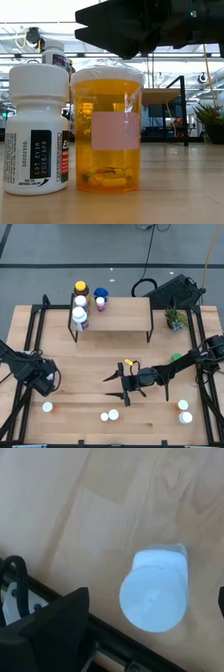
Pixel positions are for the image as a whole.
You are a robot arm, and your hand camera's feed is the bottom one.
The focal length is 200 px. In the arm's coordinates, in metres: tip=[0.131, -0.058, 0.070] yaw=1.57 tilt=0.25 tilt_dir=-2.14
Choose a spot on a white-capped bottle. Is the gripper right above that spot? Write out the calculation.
White-capped bottle: pixel (155, 592)
Where the gripper would land: (155, 596)
Error right in the image ≈ -0.001 m
Error up in the image ≈ 0.003 m
Image right, in the arm's axes = (cos(yaw), sin(yaw)) = (cos(1.57), sin(1.57)) = (0.001, 1.000)
Image up, in the arm's axes = (-sin(yaw), cos(yaw)) = (-1.000, 0.001)
Move = error right × image right + error up × image up = -0.001 × (0.001, 1.000) + 0.003 × (-1.000, 0.001) = (-0.003, -0.001) m
New position = tip + move = (0.131, -0.058) + (-0.003, -0.001) = (0.128, -0.059) m
Distance to move = √((-0.003)² + (-0.001)²) = 0.003 m
Lined up (within 0.02 m)? 0.003 < 0.02, so yes
